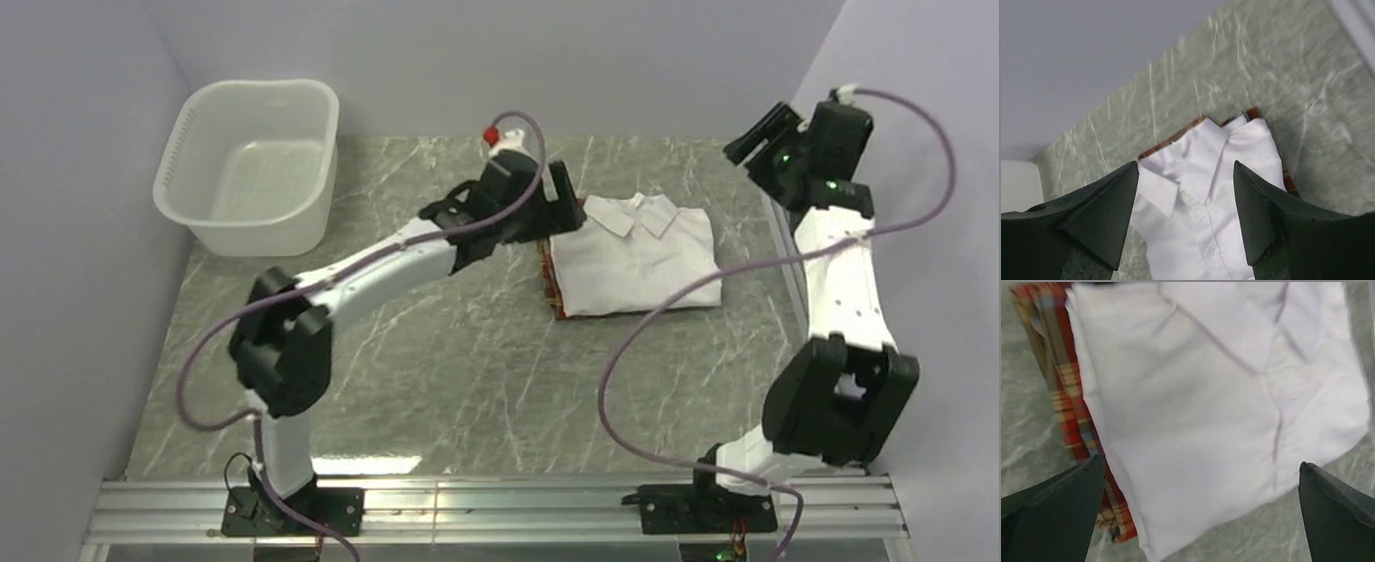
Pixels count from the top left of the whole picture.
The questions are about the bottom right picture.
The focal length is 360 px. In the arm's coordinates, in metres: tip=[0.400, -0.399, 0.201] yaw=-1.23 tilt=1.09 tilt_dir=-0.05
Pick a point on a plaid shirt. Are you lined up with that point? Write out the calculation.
Plaid shirt: at (1061, 378)
Going straight down, the gripper lands at: (1084, 459)
Gap right in the image ≈ -0.027 m
Gap up in the image ≈ 0.057 m
Image right, in the arm's axes = (cos(yaw), sin(yaw)) = (cos(-1.23), sin(-1.23)) = (0.334, -0.942)
Image up, in the arm's axes = (-sin(yaw), cos(yaw)) = (0.942, 0.334)
Move = gap right × image right + gap up × image up = -0.027 × (0.334, -0.942) + 0.057 × (0.942, 0.334) = (0.045, 0.044) m
Target = tip + move = (0.400, -0.399) + (0.045, 0.044) = (0.445, -0.355) m
Length of the move = √(0.045² + 0.044²) = 0.063 m
Lined up (within 0.02 m)? 0.063 ≥ 0.02, so no
